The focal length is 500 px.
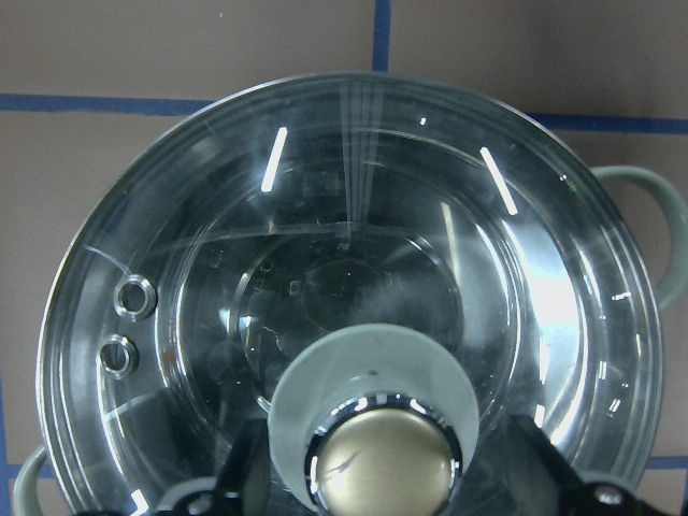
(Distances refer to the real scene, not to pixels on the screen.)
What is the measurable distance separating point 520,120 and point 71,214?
268 mm

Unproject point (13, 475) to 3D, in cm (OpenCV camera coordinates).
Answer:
(-22.4, 14.6, 33.0)

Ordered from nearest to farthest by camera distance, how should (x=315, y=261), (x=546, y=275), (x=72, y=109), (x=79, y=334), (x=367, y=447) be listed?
(x=367, y=447), (x=79, y=334), (x=546, y=275), (x=315, y=261), (x=72, y=109)

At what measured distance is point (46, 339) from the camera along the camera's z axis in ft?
0.592

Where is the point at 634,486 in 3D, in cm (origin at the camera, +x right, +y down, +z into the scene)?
(11.6, 9.3, 20.1)

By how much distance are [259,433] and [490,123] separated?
0.451 feet

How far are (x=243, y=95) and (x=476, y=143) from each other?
3.58 inches

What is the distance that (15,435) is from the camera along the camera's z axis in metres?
0.326

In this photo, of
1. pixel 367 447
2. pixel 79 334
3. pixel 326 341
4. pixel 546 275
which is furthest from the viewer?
pixel 546 275

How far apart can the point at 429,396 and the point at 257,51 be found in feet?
0.782

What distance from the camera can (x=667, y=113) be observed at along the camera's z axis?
320mm

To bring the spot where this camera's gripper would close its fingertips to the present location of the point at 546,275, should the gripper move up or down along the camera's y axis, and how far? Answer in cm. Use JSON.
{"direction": "up", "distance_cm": 5.0}

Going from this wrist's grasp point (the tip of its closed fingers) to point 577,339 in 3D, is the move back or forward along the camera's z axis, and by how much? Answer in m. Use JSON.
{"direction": "forward", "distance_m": 0.053}

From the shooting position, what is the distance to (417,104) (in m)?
0.189

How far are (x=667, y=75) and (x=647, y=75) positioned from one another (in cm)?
1.3

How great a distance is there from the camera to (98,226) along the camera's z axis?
17.7 cm

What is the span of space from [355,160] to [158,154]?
0.079 metres

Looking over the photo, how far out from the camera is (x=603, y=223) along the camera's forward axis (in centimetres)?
19.4

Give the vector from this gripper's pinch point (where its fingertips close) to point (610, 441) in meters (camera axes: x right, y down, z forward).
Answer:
(0.098, 0.019, 0.048)

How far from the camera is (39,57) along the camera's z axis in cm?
29.4

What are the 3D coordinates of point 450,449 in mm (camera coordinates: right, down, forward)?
(29, 55, 141)

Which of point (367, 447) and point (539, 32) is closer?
point (367, 447)

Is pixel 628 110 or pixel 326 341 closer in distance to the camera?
pixel 326 341

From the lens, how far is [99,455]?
0.646 ft

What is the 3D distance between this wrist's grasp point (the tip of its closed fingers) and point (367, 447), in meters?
0.023

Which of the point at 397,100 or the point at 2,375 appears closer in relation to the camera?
the point at 397,100

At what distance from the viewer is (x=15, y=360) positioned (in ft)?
1.048
